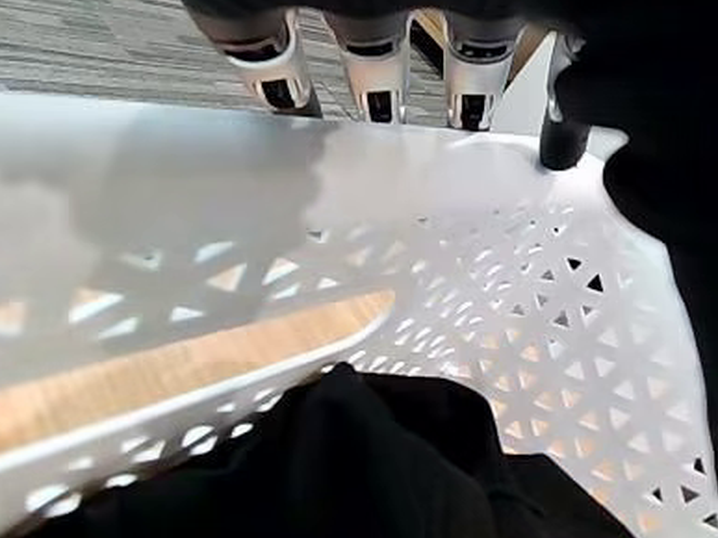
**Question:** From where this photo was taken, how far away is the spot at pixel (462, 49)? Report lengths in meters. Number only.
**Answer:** 0.121

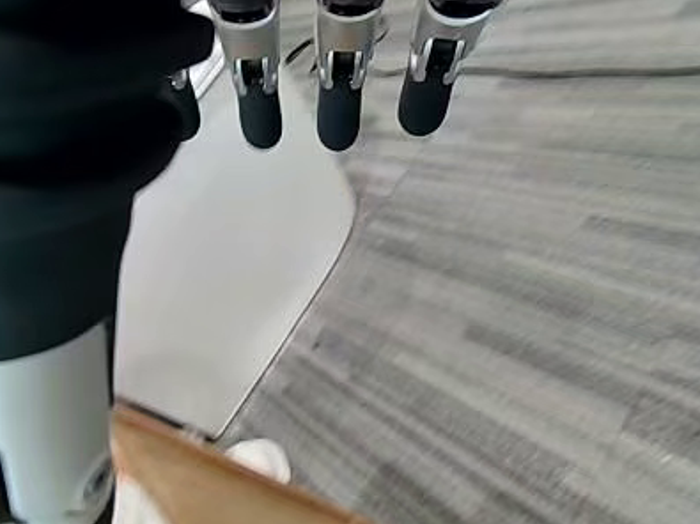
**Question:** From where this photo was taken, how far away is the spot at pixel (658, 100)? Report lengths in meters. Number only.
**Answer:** 0.670

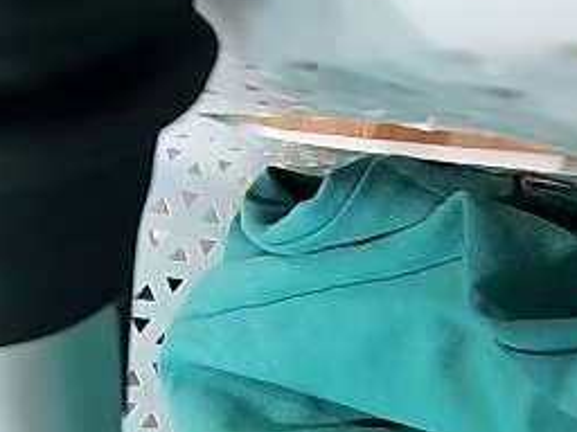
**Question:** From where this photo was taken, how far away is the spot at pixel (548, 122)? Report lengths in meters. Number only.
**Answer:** 0.072

